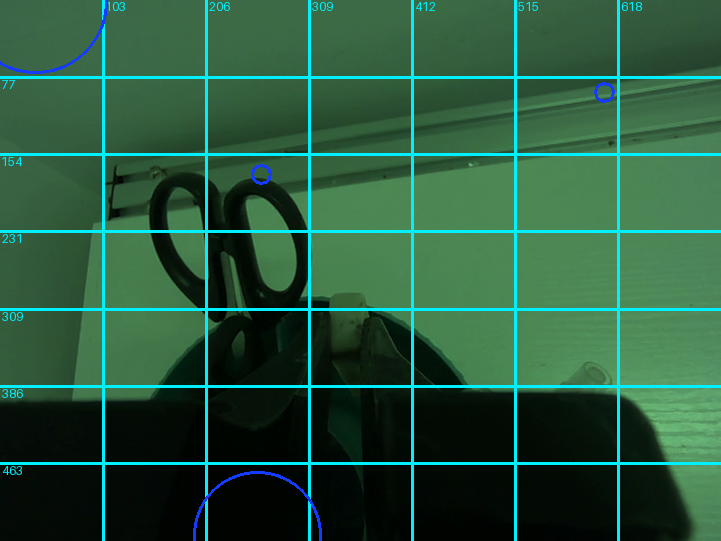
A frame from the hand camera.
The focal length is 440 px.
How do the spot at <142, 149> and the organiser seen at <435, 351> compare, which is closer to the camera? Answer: organiser seen at <435, 351>
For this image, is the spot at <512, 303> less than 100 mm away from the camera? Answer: No.
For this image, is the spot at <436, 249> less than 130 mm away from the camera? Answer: No.
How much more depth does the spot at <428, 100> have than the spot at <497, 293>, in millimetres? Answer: 73
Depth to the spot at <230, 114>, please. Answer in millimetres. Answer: 338
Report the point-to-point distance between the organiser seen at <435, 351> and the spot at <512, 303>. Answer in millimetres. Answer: 111
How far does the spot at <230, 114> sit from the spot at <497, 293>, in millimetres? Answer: 239
